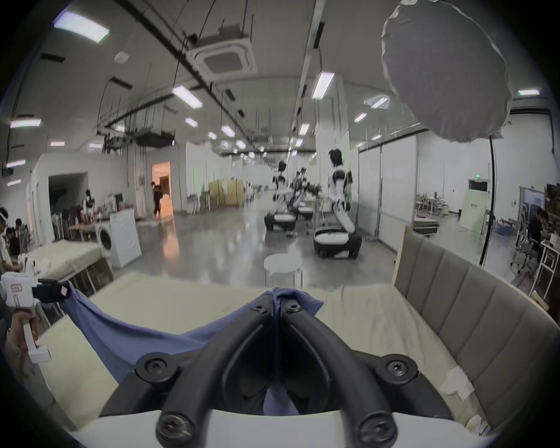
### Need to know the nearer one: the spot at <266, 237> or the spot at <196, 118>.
the spot at <266, 237>

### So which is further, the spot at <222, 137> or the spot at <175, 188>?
the spot at <222, 137>

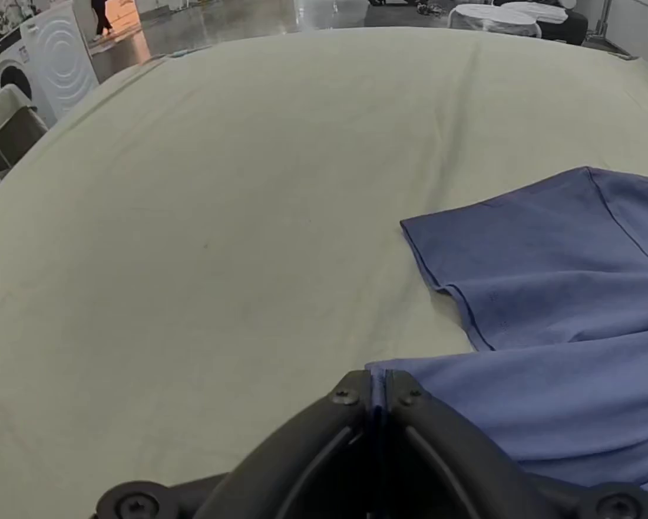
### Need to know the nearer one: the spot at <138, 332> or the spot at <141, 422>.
the spot at <141, 422>

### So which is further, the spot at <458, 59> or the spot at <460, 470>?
the spot at <458, 59>

